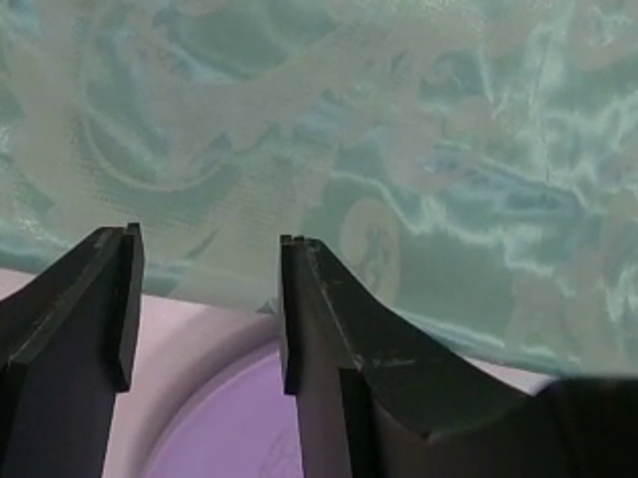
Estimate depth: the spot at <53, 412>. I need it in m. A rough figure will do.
0.10 m
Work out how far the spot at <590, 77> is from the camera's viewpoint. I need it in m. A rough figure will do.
0.40 m
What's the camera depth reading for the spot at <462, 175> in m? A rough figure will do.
0.40 m
